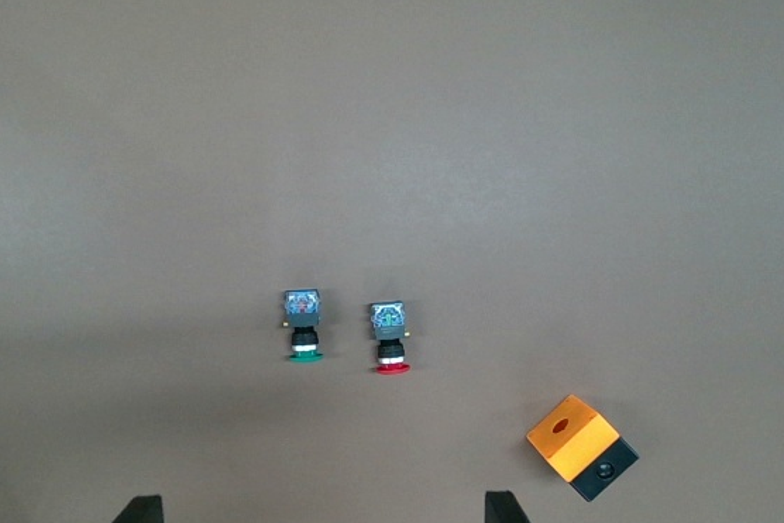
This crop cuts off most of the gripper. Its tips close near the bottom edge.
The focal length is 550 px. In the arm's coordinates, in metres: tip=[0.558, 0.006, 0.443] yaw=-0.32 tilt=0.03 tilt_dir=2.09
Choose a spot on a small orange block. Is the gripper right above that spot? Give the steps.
Small orange block: pixel (576, 434)
Going straight down, the gripper lands at: (356, 318)
Error right in the picture ≈ 0.220 m
Error up in the picture ≈ -0.109 m
Picture right, in the arm's axes = (cos(yaw), sin(yaw)) = (cos(-0.32), sin(-0.32)) = (0.949, -0.315)
Picture up, in the arm's axes = (-sin(yaw), cos(yaw)) = (0.315, 0.949)
Move = error right · picture right + error up · picture up = 0.220 · (0.949, -0.315) + (-0.109) · (0.315, 0.949) = (0.174, -0.173) m
New position = tip + move = (0.558, 0.006) + (0.174, -0.173) = (0.732, -0.167) m
Distance to move = √(0.174² + (-0.173)²) = 0.245 m
Lined up (within 0.02 m)? 0.245 ≥ 0.02, so no
